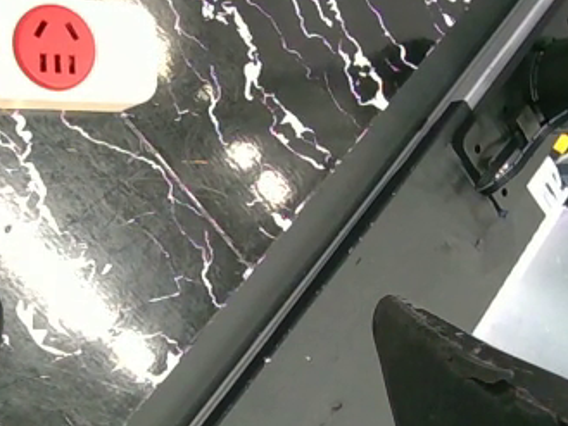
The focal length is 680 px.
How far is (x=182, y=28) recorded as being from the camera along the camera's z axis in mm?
350

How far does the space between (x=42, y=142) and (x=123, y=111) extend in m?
0.045

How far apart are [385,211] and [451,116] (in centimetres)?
8.6

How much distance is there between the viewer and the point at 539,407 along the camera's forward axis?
9.0 cm

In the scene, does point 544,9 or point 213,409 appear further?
point 544,9

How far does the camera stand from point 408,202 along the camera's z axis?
445mm

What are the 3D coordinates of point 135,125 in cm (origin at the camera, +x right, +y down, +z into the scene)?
(-7.5, -4.4, 33.4)

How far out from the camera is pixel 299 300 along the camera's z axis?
40.3 centimetres

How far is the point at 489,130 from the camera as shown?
1.571 feet

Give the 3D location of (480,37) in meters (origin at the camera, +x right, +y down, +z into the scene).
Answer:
(0.137, -0.125, 0.499)

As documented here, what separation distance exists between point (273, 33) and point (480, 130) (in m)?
0.170

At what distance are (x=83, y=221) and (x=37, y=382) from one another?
80 mm

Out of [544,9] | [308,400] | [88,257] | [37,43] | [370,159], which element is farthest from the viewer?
[544,9]

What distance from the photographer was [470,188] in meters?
0.476

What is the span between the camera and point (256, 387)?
0.378 metres

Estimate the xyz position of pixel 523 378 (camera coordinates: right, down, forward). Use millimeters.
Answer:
(34, 24, 101)

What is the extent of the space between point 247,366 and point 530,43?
310 mm

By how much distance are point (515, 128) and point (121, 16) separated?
11.92 inches

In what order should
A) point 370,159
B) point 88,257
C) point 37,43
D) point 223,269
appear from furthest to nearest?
point 370,159 → point 223,269 → point 88,257 → point 37,43

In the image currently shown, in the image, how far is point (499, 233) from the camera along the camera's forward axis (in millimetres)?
493

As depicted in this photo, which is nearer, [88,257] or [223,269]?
[88,257]

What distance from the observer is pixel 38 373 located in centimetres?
30.6
